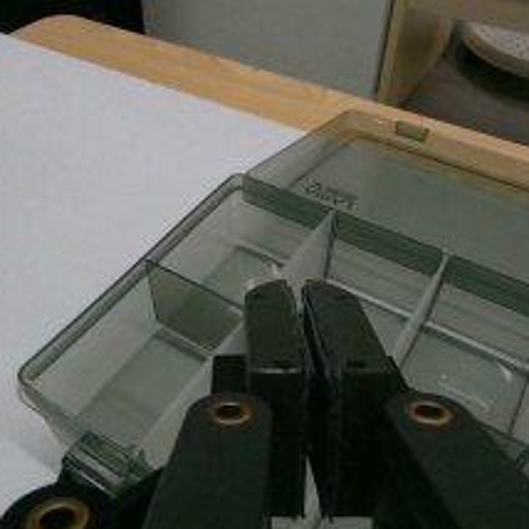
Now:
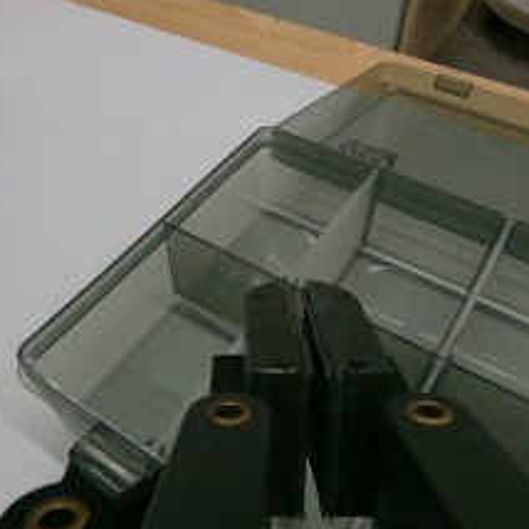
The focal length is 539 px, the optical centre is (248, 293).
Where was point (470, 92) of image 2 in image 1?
[427, 137]
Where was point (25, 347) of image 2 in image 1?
[25, 368]
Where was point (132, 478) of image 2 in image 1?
[120, 482]
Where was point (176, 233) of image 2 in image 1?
[157, 269]
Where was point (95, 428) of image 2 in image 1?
[84, 438]
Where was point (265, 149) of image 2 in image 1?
[237, 193]
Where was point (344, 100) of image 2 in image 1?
[312, 145]
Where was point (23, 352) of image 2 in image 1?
[22, 373]
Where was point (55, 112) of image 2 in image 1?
[50, 157]
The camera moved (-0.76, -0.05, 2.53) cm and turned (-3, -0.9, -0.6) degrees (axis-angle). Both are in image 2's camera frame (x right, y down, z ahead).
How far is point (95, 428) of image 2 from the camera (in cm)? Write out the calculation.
Same point in image 1: (84, 438)
Lens distortion: small
Corrected for the turn = (84, 438) rotated by (3, 0.9, 0.6) degrees = (94, 406)
Parallax in y = 406 − 428 = -22 px
Pixels from centre = 406 − 293 = 113 px
Depth = (focal length × move down − pixels from centre × move ahead) ÷ parallax = (539 × (-0.05) − 113 × 2.53) ÷ (-22) = (-26.95 − 285.89) ÷ (-22) = -312.84 ÷ (-22) = 14.2 cm
